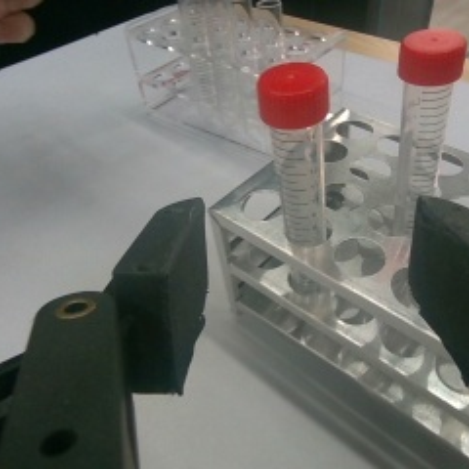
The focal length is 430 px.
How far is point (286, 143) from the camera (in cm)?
13.0
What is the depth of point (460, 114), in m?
0.360
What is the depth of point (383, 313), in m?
0.142
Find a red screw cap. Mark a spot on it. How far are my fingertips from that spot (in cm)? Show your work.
Where the fingertips would meet: pixel (312, 259), depth ≈ 11.2 cm
Red screw cap: pixel (292, 85), depth ≈ 11.9 cm
Forward = object depth − fingertip depth = 11.9 − 11.2 = 0.7 cm
Right of the fingertips ≈ -0.5 cm
Down from the fingertips ≈ -4.9 cm
Distance = √(forward² + right² + down²) = √(0.7² + (-0.5)² + (-4.9)²) = 5.0 cm
